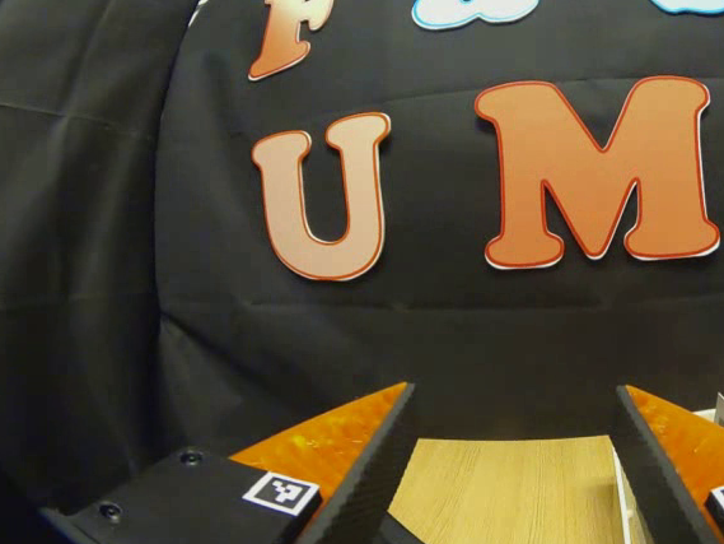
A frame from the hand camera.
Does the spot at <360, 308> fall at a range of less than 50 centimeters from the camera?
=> No
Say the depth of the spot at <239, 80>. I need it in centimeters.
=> About 87 centimeters
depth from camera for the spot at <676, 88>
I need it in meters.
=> About 0.41 meters
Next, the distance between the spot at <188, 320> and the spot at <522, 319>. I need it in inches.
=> About 32 inches
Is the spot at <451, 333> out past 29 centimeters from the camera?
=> Yes
